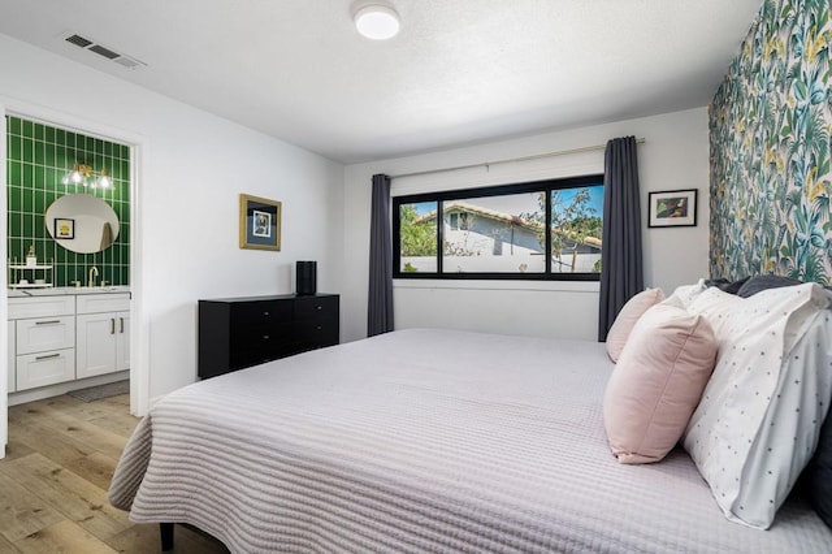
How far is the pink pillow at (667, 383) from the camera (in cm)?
99.4
